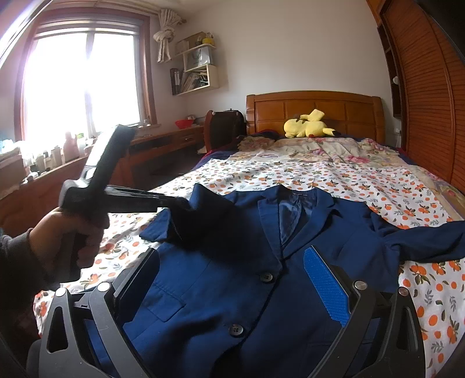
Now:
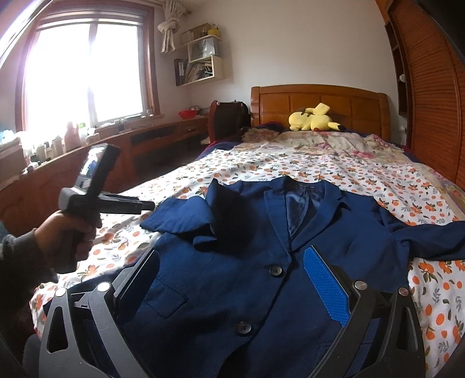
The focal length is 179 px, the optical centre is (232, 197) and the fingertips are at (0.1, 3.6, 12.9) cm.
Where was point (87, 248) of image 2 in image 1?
[89, 258]
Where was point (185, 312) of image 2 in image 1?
[182, 316]
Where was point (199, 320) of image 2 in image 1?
[195, 322]
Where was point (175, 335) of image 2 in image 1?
[173, 337]
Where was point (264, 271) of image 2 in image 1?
[256, 278]
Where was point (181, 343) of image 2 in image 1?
[178, 344]
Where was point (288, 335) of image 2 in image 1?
[278, 336]
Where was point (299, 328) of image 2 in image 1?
[289, 329]
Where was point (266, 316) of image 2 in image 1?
[258, 319]
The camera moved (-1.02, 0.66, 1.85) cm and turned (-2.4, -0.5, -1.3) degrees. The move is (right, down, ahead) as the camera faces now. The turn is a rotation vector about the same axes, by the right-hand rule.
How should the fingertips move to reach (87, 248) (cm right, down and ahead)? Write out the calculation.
Same point in image 1: (89, 258)
Lens distortion: too large to triangulate
Estimated depth ≈ 20.5 cm
Right of the camera ≈ -23.0 cm
Down from the camera ≈ 8.1 cm
From the fingertips = (right, down, depth) - fingertips = (-23.0, 8.1, 20.5) - (0.1, 3.6, 12.9) = (-23.1, 4.5, 7.6) cm
Would closing now pinch that exact spot? no
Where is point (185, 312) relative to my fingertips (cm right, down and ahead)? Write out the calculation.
Same point in image 1: (182, 316)
Lens distortion: too large to triangulate
Estimated depth ≈ 19.1 cm
Right of the camera ≈ -6.1 cm
Down from the camera ≈ 14.8 cm
From the fingertips = (right, down, depth) - fingertips = (-6.1, 14.8, 19.1) - (0.1, 3.6, 12.9) = (-6.2, 11.2, 6.2) cm
Would closing now pinch that exact spot? no
